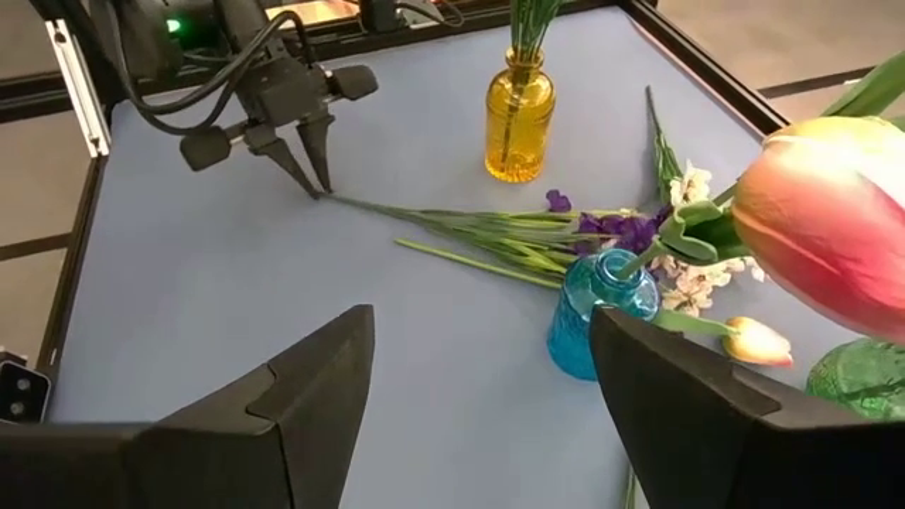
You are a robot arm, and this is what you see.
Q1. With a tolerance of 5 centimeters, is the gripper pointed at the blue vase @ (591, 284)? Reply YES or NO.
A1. NO

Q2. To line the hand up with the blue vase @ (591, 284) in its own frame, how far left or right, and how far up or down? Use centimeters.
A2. 8.0 to the right; 6.9 down

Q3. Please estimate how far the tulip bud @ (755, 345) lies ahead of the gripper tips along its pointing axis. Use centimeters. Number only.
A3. 19.9

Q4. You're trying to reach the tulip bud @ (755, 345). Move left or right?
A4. right

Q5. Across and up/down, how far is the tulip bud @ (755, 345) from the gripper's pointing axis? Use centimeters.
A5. 21.7 to the right; 13.0 down

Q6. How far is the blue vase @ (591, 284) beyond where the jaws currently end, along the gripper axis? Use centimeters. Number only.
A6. 17.5

